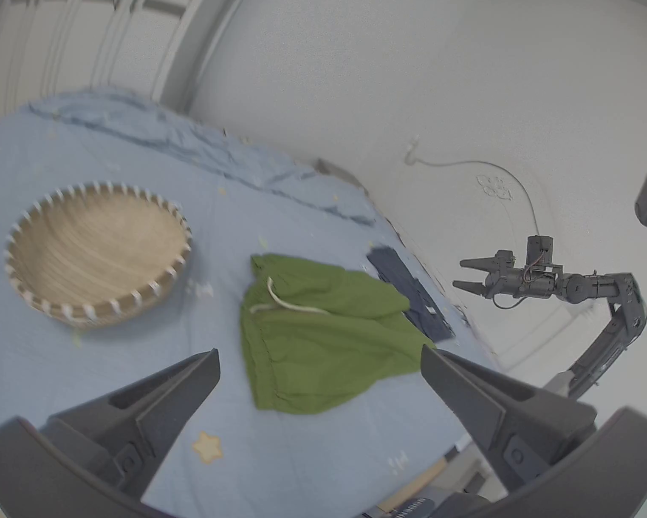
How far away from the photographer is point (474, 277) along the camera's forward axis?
0.91 metres

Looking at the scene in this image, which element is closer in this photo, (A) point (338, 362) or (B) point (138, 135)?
(A) point (338, 362)

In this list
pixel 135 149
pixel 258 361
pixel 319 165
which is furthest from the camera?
pixel 319 165

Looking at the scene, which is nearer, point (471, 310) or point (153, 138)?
point (153, 138)

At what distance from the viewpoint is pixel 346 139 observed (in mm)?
1751

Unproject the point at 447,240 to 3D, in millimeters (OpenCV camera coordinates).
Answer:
(645, -92, 1057)

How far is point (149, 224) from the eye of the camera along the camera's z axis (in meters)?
0.34

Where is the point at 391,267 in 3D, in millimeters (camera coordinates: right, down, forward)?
(268, 35, 847)

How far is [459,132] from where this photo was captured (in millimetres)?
1065

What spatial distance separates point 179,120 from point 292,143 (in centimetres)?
112.3

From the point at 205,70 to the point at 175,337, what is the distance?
174.6 centimetres

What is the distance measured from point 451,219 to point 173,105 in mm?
1827

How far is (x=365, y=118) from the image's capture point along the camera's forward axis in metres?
1.66

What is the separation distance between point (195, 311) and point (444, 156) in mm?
1425

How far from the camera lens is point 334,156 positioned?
6.004 feet

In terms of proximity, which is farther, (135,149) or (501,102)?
(501,102)

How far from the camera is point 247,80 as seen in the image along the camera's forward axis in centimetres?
123.2

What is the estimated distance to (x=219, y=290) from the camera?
1.211 feet

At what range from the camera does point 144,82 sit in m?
0.71

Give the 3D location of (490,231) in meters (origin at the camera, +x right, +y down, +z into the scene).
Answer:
(0.776, -0.114, 0.867)

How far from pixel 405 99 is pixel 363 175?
2.586 ft

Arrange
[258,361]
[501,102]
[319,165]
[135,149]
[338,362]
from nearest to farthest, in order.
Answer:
[258,361], [338,362], [135,149], [501,102], [319,165]

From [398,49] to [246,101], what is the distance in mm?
1306
